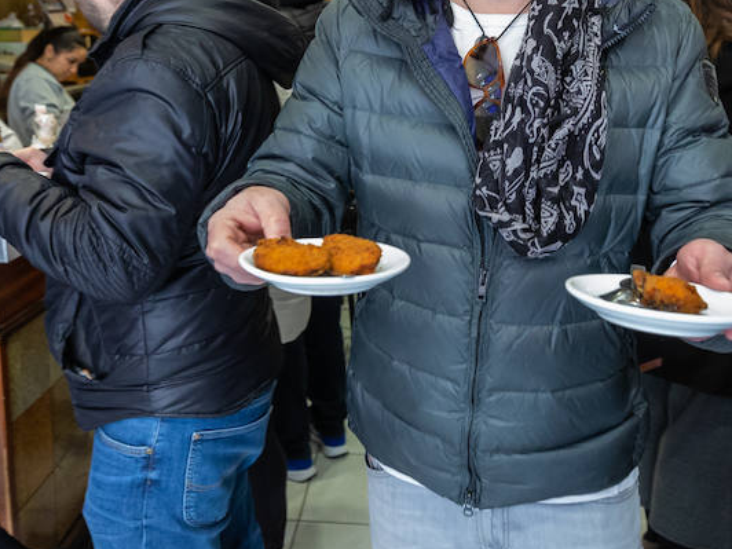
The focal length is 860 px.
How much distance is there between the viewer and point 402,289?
4.35ft

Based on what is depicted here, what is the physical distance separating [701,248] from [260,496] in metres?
1.74

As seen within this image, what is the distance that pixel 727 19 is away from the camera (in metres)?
2.24

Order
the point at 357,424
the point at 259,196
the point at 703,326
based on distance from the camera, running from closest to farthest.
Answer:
the point at 703,326
the point at 259,196
the point at 357,424

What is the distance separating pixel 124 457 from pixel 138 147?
1.89 feet

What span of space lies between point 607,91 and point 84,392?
42.2 inches

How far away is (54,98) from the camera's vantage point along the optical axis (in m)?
4.04

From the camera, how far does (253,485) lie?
8.33 ft

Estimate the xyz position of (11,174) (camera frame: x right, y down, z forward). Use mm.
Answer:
(-638, -183, 1514)

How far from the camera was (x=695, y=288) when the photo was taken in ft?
3.56

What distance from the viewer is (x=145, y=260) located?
4.74 feet

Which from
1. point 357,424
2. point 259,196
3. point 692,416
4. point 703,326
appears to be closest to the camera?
point 703,326

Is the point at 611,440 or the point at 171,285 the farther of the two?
the point at 171,285

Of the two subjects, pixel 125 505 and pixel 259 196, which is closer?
pixel 259 196

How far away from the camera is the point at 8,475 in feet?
7.03

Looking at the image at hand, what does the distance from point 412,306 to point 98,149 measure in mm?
600

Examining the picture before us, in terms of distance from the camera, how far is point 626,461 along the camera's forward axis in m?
1.35

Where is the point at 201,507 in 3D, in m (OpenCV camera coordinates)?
(-0.31, 0.42, 1.64)

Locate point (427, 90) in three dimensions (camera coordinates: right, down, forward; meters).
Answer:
(0.09, -0.27, 1.22)

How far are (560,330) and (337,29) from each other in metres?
0.57

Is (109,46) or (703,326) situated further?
(109,46)

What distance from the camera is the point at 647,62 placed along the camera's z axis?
48.4 inches

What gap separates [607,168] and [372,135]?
0.35m
